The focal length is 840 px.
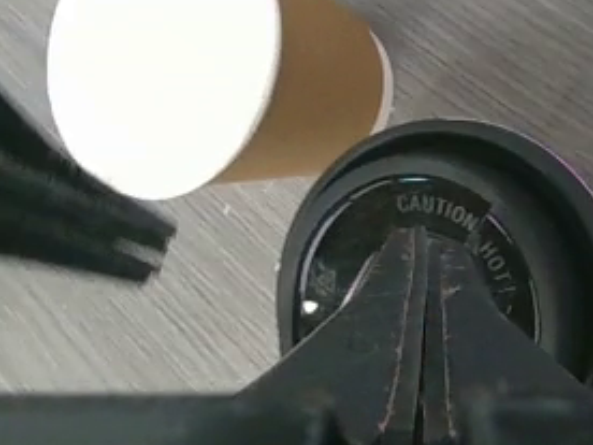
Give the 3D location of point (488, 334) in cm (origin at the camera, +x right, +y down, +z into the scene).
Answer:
(2.2, 1.3, 9.5)

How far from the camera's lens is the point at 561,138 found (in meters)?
0.274

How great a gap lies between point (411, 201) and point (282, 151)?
0.266ft

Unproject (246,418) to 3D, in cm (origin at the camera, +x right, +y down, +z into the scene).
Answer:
(-0.2, 0.8, 3.6)

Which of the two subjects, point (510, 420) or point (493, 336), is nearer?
point (510, 420)

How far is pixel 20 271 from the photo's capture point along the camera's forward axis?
1.404ft

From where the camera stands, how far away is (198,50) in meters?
0.244

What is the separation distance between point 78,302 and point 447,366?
1.107ft

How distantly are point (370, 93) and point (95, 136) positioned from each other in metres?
0.091

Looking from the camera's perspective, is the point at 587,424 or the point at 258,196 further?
the point at 258,196

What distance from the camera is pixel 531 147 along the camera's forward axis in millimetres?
181

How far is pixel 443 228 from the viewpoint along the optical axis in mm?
182

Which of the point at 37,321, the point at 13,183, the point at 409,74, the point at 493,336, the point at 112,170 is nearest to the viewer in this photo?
the point at 493,336

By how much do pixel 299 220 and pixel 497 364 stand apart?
0.121 metres

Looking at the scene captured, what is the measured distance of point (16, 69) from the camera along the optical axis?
431 millimetres

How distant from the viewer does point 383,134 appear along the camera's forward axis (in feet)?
0.651

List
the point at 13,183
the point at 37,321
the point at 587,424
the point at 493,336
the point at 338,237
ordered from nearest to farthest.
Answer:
the point at 587,424 < the point at 493,336 < the point at 13,183 < the point at 338,237 < the point at 37,321

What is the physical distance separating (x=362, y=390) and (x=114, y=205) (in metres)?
0.098

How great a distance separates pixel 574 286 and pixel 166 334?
23.3cm

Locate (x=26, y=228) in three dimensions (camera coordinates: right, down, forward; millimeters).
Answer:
(-45, 1, 152)

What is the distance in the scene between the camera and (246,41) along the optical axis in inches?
9.24

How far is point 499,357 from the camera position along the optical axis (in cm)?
8.8

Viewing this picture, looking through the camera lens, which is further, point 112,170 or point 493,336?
point 112,170
